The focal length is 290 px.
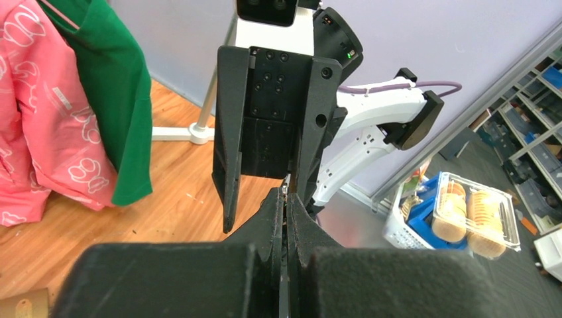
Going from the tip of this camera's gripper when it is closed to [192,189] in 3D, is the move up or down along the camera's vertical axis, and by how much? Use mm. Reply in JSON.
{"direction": "down", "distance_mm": 46}

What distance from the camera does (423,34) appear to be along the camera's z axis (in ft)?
2.14

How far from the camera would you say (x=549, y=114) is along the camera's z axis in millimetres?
4414

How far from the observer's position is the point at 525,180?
413.7 centimetres

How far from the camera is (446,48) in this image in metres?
0.66

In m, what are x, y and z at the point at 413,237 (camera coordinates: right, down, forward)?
(0.342, 0.203, 0.767)

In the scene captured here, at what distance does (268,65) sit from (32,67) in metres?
0.29

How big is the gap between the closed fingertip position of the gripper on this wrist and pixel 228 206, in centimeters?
4.3

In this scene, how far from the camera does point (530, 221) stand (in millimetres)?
3585

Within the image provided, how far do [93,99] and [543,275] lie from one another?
394.3cm

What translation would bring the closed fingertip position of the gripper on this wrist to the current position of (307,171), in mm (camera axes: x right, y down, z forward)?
(14, -13, 32)

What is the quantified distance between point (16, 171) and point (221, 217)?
358mm

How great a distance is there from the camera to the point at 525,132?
4.71m

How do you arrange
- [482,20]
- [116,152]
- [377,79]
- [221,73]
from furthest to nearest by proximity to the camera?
[377,79]
[482,20]
[116,152]
[221,73]

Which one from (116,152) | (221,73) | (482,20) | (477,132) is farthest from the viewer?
(477,132)

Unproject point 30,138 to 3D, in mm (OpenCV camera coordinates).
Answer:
(-314, -28, 347)

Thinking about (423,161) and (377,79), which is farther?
(423,161)

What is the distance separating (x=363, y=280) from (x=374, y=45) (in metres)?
0.75

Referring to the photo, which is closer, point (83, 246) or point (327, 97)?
point (327, 97)

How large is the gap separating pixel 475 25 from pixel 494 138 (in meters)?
5.59

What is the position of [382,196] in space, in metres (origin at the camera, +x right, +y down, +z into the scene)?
(0.310, 0.111, 0.916)

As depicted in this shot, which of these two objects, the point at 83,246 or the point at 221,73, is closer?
the point at 221,73

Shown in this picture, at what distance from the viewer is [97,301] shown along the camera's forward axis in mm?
30

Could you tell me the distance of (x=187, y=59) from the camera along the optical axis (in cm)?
85.4

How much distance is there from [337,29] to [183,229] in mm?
486

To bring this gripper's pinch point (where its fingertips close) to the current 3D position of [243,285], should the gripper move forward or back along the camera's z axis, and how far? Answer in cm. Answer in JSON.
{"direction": "back", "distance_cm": 11.7}

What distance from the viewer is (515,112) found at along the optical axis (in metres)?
5.00
